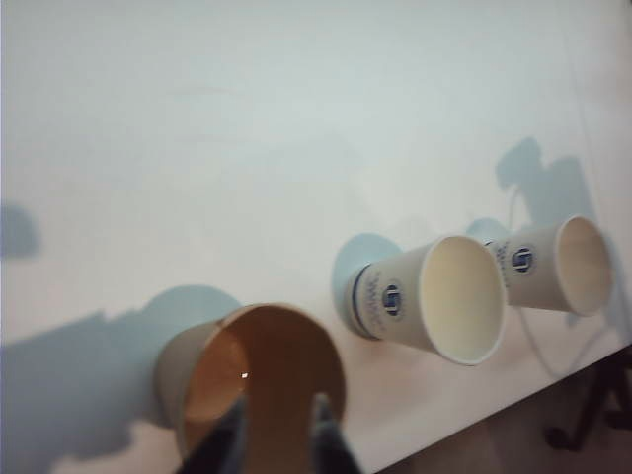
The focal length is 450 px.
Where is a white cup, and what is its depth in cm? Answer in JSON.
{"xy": [433, 296], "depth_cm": 28.1}
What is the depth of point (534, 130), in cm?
46.8
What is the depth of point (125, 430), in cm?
23.3
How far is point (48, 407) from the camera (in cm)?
21.8
